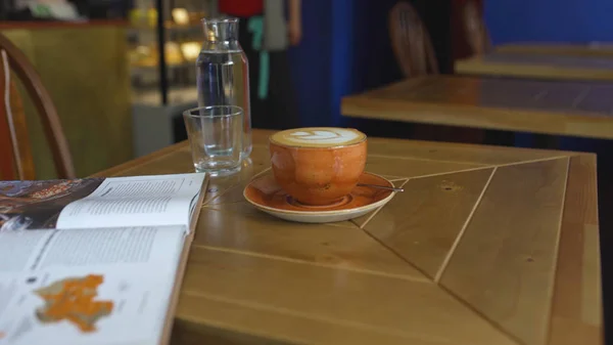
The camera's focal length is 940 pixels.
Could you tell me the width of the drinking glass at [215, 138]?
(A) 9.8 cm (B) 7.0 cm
B
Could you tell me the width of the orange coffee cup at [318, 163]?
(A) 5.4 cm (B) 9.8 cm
B
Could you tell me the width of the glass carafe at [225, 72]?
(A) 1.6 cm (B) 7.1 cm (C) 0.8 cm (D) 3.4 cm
B
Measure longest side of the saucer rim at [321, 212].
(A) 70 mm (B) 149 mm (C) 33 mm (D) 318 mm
B
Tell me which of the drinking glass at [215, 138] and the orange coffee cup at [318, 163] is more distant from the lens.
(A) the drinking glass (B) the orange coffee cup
A
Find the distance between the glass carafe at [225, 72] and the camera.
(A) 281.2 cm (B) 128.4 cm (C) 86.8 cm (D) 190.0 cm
B
